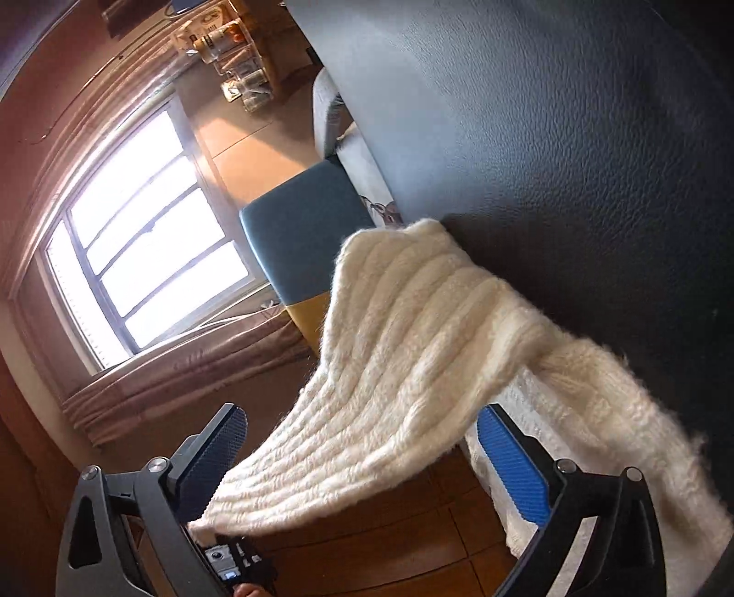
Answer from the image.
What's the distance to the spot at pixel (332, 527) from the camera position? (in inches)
49.0 in
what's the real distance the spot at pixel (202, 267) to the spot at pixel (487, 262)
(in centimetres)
129.8 cm
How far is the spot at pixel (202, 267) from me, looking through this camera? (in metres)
1.150 m
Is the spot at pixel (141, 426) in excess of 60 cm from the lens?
yes
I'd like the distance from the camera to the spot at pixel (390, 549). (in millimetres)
1078 mm
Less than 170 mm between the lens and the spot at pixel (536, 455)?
yes
